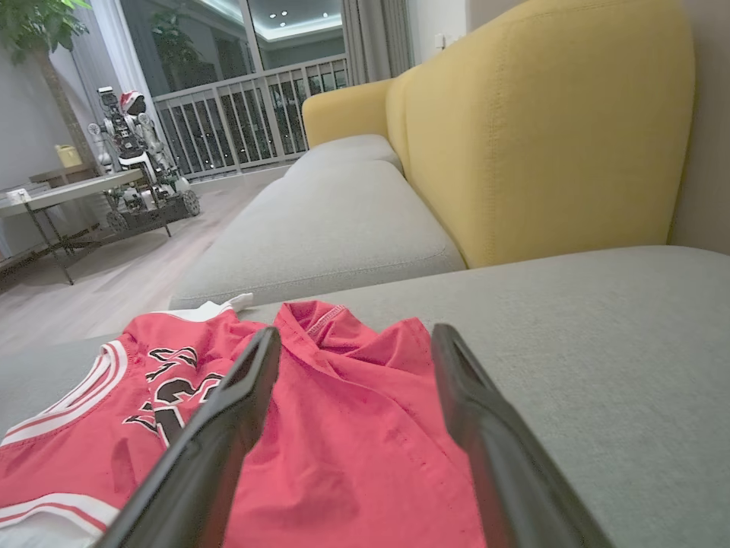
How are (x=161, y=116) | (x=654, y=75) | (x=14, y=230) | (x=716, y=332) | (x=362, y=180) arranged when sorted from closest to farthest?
(x=716, y=332) → (x=654, y=75) → (x=362, y=180) → (x=14, y=230) → (x=161, y=116)

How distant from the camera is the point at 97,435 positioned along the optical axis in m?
0.285

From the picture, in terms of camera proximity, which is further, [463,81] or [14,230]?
[14,230]

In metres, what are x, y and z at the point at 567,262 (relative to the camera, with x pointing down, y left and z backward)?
(-0.013, -0.250, -0.475)

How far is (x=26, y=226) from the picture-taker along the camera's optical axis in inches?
88.30

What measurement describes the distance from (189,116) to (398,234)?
3.998 meters

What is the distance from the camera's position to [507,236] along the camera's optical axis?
24.13 inches

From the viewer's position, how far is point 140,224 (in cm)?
275.6

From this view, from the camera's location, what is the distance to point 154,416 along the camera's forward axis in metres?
0.254

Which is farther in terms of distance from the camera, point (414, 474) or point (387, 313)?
point (387, 313)

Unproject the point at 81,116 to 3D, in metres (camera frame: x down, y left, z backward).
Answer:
(-1.357, 2.428, -3.169)

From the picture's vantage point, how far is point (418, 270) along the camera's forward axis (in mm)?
648

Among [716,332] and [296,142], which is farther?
[296,142]

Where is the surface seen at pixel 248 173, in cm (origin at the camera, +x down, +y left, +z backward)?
(-105.8, 123.3, -400.5)

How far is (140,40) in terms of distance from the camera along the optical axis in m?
3.681

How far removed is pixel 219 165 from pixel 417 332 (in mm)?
4281

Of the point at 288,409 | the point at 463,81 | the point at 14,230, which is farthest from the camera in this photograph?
the point at 14,230

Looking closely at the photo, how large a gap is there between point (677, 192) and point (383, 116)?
7.869 ft

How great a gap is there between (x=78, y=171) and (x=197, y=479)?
3526mm

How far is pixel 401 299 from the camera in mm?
429

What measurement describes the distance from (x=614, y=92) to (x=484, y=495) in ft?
2.010

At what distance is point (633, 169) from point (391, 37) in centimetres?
340.4

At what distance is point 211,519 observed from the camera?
0.190ft
